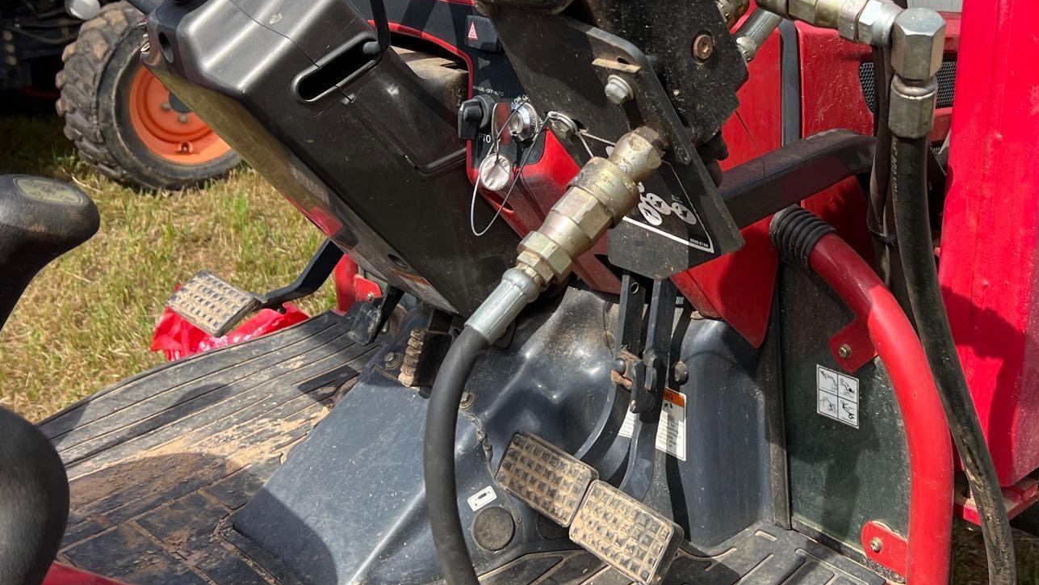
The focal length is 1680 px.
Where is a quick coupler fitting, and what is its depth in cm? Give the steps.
Location: (589, 208)
Edge pixels: (528, 275), (655, 133)
Apparent size = √((655 - 528)² + (275 - 133)²) = 191 px
Actual size ≈ 12.8 cm
Depth = focal length × actual size / apparent size = 1680 × 12.8 / 191 = 112.6 cm
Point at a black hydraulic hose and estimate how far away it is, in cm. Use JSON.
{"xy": [954, 406], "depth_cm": 130.5}
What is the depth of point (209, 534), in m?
1.535
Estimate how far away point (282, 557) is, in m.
1.494
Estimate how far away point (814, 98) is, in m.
1.515
